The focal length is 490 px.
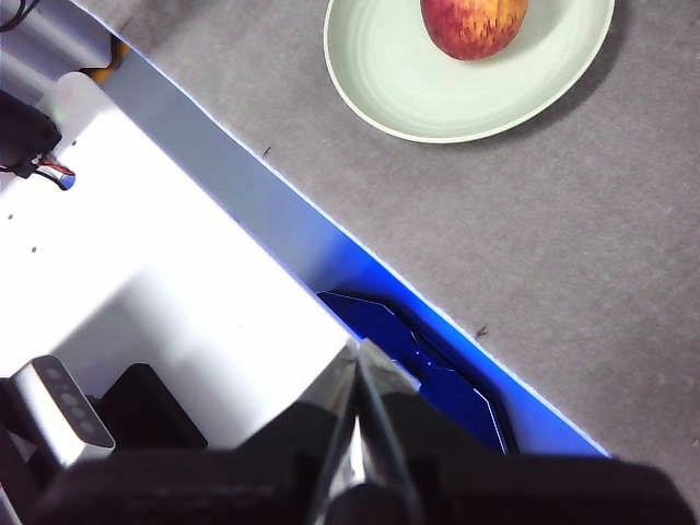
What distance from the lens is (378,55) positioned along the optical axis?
38.5cm

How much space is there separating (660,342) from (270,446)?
0.920 feet

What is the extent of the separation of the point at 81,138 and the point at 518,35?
15.39 inches

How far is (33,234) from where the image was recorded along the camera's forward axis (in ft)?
1.489

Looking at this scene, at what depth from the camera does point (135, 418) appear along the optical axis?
36.6 centimetres

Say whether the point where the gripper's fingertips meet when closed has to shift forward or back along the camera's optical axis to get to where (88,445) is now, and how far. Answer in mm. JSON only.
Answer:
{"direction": "forward", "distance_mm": 135}

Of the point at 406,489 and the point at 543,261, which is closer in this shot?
the point at 406,489

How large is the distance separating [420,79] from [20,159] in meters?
0.365

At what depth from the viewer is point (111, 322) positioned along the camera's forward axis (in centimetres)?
40.7

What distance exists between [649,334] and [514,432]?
74.1cm

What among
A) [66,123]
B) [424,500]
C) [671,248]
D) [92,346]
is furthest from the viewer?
[66,123]

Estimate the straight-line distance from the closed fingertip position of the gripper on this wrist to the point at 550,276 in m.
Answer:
0.216

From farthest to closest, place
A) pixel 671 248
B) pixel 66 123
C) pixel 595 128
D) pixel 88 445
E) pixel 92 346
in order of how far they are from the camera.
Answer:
pixel 66 123 > pixel 92 346 > pixel 595 128 > pixel 671 248 > pixel 88 445

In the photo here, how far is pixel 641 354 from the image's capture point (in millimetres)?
288

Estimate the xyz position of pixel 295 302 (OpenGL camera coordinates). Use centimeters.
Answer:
(-4.6, -3.0, -35.9)

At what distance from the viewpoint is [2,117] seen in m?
0.417

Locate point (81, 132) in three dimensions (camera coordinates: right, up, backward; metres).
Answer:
(-0.259, 0.120, -0.464)

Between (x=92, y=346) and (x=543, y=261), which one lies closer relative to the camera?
(x=543, y=261)

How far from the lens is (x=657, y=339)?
28.7 cm

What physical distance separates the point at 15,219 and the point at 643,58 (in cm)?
53.6

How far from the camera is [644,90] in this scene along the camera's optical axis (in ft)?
1.043

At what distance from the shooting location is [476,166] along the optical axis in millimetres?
343

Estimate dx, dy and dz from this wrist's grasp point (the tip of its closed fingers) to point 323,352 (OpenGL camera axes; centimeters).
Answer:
(-2.5, -3.8, -21.1)

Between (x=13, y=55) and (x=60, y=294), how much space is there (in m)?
1.259

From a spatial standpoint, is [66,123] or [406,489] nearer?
[406,489]

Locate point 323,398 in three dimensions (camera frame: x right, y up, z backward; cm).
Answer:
(-0.7, -2.7, -9.8)

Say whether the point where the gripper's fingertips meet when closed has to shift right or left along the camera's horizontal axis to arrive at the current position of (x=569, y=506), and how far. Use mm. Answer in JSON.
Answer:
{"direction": "right", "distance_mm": 23}
